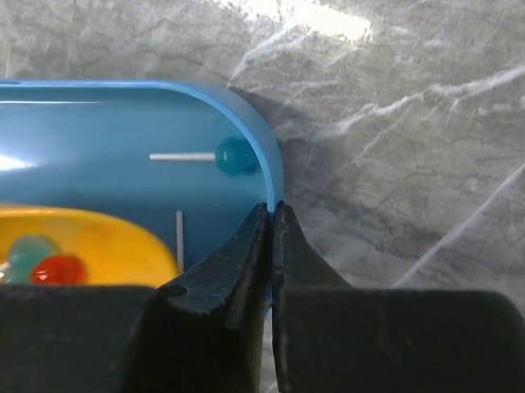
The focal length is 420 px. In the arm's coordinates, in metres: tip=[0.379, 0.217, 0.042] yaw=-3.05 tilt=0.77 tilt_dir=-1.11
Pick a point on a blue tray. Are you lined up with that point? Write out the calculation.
Blue tray: at (61, 143)
Where the gripper would land, going straight down: (297, 197)
Gap right in the picture ≈ -0.107 m
Gap up in the picture ≈ 0.021 m
Picture right, in the arm's axes = (cos(yaw), sin(yaw)) = (cos(-3.05), sin(-3.05)) = (-0.996, -0.091)
Picture up, in the arm's axes = (-sin(yaw), cos(yaw)) = (0.091, -0.996)
Move = gap right * picture right + gap up * picture up = -0.107 * (-0.996, -0.091) + 0.021 * (0.091, -0.996) = (0.108, -0.011) m
Goal = tip + move = (0.379, 0.217) + (0.108, -0.011) = (0.487, 0.206) m
Length of the move = sqrt(0.108^2 + (-0.011)^2) = 0.109 m
Lined up (within 0.02 m)? 0.109 >= 0.02, so no
